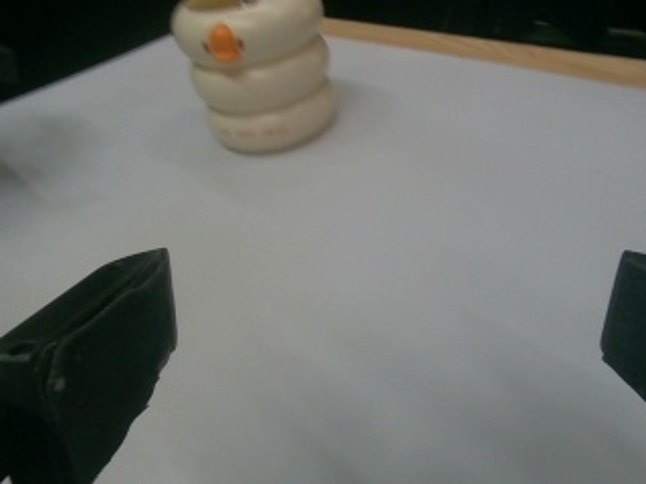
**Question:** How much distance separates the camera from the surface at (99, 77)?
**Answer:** 52.4 cm

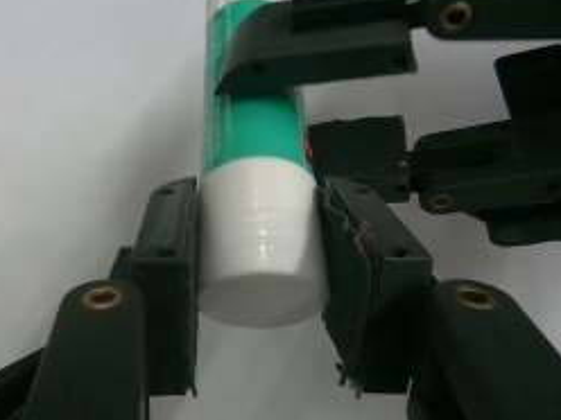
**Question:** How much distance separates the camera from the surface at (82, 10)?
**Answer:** 21.4 cm

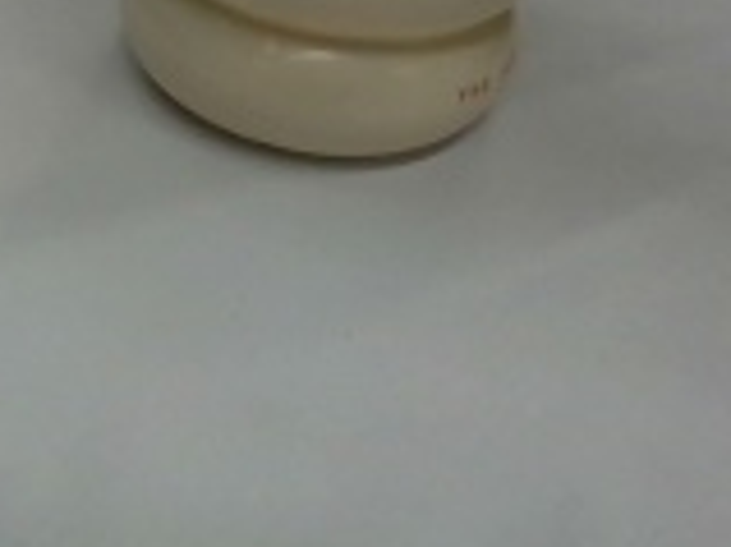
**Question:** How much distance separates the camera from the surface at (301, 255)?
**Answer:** 22.1 cm

